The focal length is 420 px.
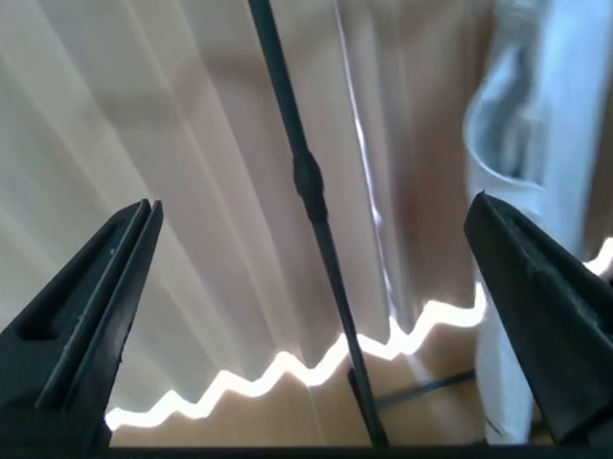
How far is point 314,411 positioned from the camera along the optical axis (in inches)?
45.88

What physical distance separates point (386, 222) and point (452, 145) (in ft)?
0.678

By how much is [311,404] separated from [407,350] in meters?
0.308

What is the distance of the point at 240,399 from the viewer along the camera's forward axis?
122.8cm

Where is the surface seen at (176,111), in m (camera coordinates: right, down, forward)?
(-0.204, -0.184, 0.648)

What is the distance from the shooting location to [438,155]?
0.860 metres

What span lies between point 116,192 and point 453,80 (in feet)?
2.028

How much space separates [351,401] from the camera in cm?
116.1

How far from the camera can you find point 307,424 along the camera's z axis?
1.140m

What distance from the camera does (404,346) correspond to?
1218 mm

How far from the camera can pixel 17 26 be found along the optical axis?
503mm

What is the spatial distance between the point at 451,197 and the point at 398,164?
0.169 meters

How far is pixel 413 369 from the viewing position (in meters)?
1.169

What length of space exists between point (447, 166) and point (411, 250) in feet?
0.738

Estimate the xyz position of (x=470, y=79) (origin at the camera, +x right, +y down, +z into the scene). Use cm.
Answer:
(28.4, -26.3, 75.9)

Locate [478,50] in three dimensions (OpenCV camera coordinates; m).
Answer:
(0.283, -0.297, 0.721)

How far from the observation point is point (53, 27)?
0.515m

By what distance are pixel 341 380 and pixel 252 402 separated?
265 mm
